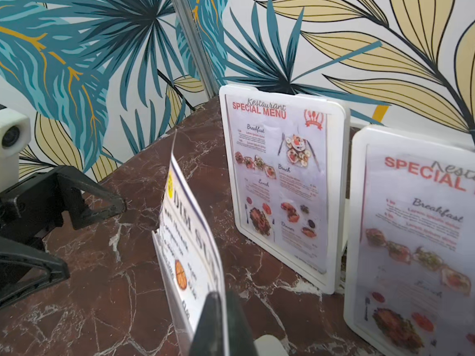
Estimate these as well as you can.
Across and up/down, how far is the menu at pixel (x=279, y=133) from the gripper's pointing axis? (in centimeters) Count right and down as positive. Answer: (6.4, 3.7)
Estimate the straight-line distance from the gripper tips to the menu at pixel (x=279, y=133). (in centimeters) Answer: 22.9
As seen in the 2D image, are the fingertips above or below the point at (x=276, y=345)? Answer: above
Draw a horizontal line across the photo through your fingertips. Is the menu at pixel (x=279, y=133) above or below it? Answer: above
